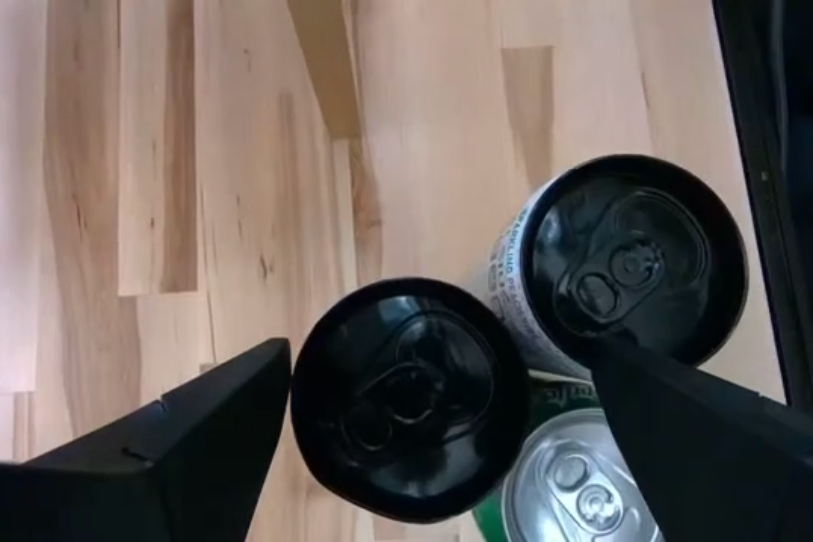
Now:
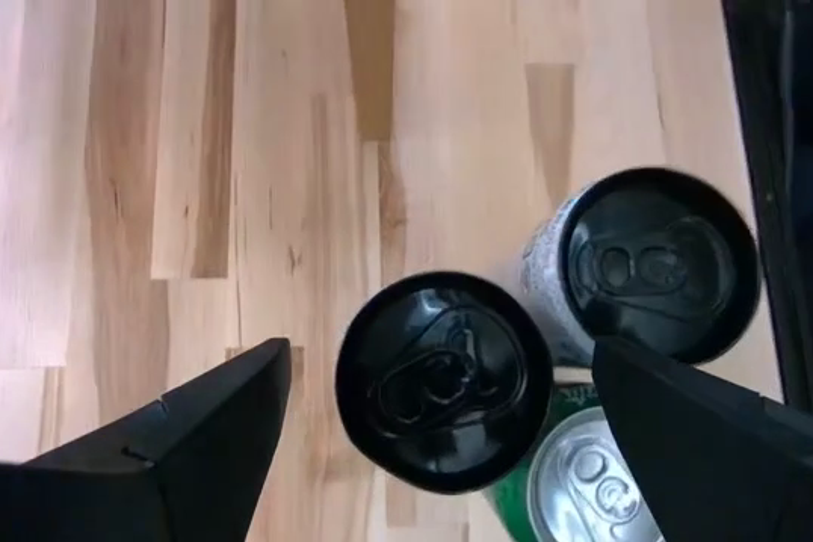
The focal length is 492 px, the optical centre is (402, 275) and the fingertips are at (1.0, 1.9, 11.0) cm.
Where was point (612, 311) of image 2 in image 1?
[583, 317]
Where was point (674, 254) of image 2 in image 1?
[647, 245]
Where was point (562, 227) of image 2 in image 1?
[525, 225]
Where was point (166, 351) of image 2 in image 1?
[138, 370]
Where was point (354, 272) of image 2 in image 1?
[329, 279]
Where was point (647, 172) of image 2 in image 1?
[621, 162]
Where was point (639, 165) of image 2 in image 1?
[618, 151]
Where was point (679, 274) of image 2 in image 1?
[654, 266]
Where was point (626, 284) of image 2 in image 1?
[599, 288]
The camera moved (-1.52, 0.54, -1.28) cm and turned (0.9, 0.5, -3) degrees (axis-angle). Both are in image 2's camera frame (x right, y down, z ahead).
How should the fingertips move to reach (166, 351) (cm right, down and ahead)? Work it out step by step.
In image 1: (138, 370)
Lens distortion: small
Corrected for the turn = (138, 370) rotated by (-0.9, -0.5, 3) degrees = (127, 364)
Parallax in x = 127 − 166 = -39 px
Pixels from centre = 127 − 402 = -275 px
Depth = (focal length × move right − pixels from centre × move ahead) ÷ parallax = (492 × (-1.52) − (-275) × (-1.28)) ÷ (-39) = (-747.84 − 352) ÷ (-39) = -1099.84 ÷ (-39) = 28.2 cm
Right of the camera = (x − centre x) × depth ÷ focal length = (166 − 402) × 28.2 ÷ 492 = -13.5 cm
Down from the camera = (y − centre y) × depth ÷ focal length = (351 − 275) × 28.2 ÷ 492 = 4.4 cm
From the fingertips = (right, down, depth) − fingertips = (-13.5, 4.4, 28.2) − (1.0, 1.9, 11.0) = (-14.5, 2.5, 17.2) cm
Between the fingers? no
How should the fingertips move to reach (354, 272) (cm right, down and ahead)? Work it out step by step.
In image 1: (329, 279)
Lens distortion: small
Corrected for the turn = (329, 279) rotated by (-0.9, -0.5, 3) degrees = (324, 283)
Parallax in x = 324 − 354 = -30 px
Pixels from centre = 324 − 402 = -78 px
Depth = (focal length × move right − pixels from centre × move ahead) ÷ parallax = (492 × (-1.52) − (-78) × (-1.28)) ÷ (-30) = (-747.84 − 99.84) ÷ (-30) = -847.68 ÷ (-30) = 28.3 cm
Right of the camera = (x − centre x) × depth ÷ focal length = (354 − 402) × 28.3 ÷ 492 = -2.8 cm
Down from the camera = (y − centre y) × depth ÷ focal length = (272 − 275) × 28.3 ÷ 492 = -0.2 cm
From the fingertips = (right, down, depth) − fingertips = (-2.8, -0.2, 28.3) − (1.0, 1.9, 11.0) = (-3.8, -2.1, 17.3) cm
Between the fingers? no
